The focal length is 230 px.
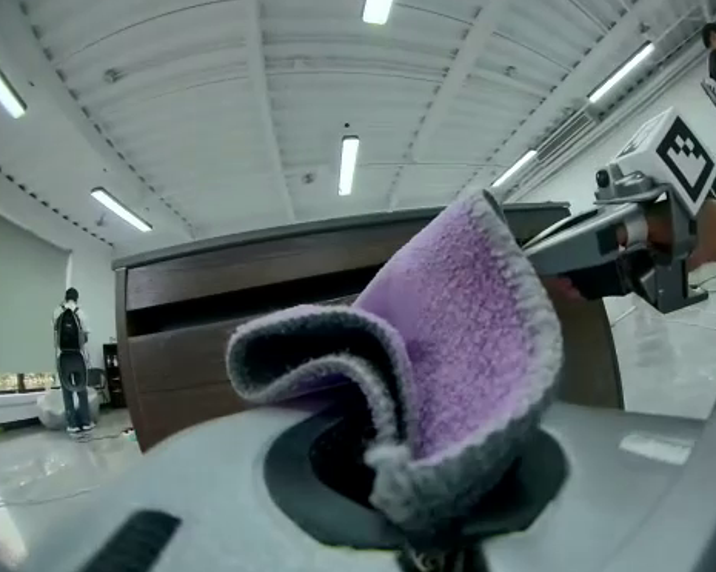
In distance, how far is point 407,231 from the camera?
28.9cm

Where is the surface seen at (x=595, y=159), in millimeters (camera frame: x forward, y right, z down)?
(2476, 4183, -2248)

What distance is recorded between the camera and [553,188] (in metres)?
3.54

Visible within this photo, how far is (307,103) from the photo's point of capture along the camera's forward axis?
6.818 feet

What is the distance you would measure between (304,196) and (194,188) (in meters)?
1.72

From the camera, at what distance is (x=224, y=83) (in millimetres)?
1627

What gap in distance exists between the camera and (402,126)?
2607mm

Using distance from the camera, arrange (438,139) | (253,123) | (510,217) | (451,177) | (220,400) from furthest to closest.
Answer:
(451,177) > (438,139) > (253,123) > (510,217) > (220,400)

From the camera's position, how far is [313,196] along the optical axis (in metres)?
3.89

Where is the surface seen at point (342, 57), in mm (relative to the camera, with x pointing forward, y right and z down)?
(1602, -239, -2100)

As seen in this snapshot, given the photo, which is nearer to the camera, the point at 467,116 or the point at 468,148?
the point at 467,116

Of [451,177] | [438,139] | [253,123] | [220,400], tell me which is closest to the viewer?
[220,400]

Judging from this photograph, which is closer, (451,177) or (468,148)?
(468,148)

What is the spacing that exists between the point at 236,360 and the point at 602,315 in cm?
58.9

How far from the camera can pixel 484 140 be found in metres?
2.99

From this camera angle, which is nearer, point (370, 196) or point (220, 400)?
point (220, 400)

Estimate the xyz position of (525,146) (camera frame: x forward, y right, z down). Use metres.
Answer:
(3.067, 2.962, -2.517)

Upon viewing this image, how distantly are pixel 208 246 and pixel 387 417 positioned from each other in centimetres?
27.0

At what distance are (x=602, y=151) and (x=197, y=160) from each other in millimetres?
6347

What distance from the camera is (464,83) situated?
194.3 cm

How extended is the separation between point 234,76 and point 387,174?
267.6 centimetres

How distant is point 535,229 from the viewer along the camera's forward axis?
32.2cm

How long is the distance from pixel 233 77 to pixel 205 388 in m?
2.64
